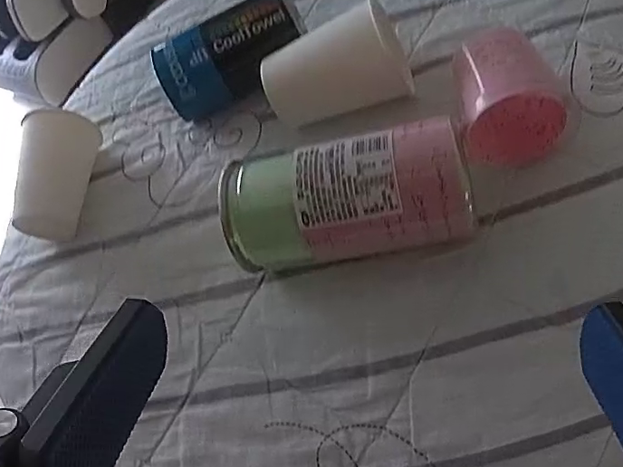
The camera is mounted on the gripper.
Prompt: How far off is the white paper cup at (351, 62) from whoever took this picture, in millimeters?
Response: Roughly 342 mm from the viewpoint.

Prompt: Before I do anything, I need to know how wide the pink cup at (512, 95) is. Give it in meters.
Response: Around 0.057 m, I'd say.

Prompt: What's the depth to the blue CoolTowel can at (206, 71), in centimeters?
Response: About 38.2 cm from the camera.

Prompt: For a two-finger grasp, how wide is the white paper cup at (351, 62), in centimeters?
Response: roughly 5.9 cm

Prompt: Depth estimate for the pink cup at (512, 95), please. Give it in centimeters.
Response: It's roughly 28.6 cm from the lens.

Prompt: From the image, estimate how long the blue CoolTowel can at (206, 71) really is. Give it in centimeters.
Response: 10.8 cm, roughly.

